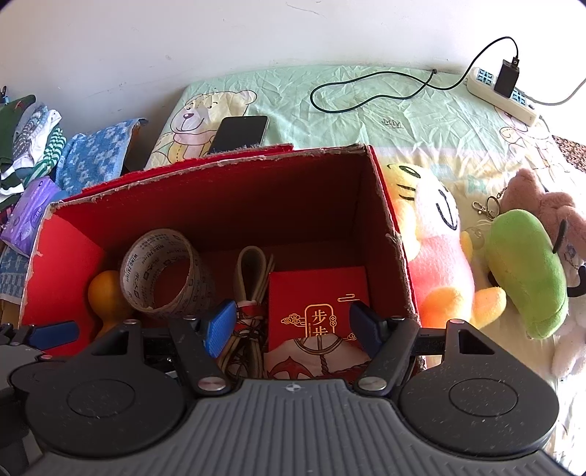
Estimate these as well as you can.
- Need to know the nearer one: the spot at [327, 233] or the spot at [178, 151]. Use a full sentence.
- In the comparison between the spot at [327, 233] and the spot at [178, 151], the closer to the camera is the spot at [327, 233].
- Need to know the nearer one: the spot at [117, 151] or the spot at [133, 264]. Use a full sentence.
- In the comparison between the spot at [117, 151] and the spot at [133, 264], the closer to the camera is the spot at [133, 264].
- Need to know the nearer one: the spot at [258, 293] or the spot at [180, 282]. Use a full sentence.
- In the comparison between the spot at [258, 293] and the spot at [180, 282], the closer to the camera is the spot at [258, 293].
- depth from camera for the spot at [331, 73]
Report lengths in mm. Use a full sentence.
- Along the camera's viewing axis, the spot at [331, 73] is 444 mm out.
